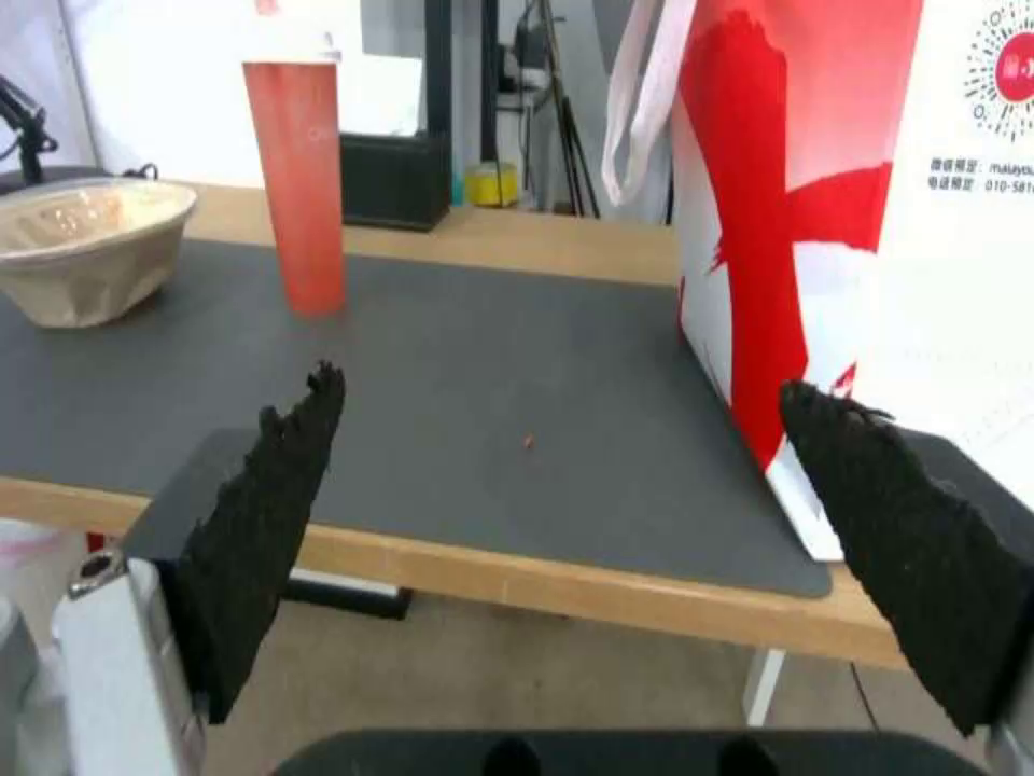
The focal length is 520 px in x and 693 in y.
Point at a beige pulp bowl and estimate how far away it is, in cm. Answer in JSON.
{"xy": [87, 246], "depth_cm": 42.0}
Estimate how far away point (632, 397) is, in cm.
42.1
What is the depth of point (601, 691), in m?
1.130
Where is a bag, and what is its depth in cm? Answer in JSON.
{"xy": [781, 93], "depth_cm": 26.2}
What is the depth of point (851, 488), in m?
0.101
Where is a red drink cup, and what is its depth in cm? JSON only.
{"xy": [292, 95], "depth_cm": 44.0}
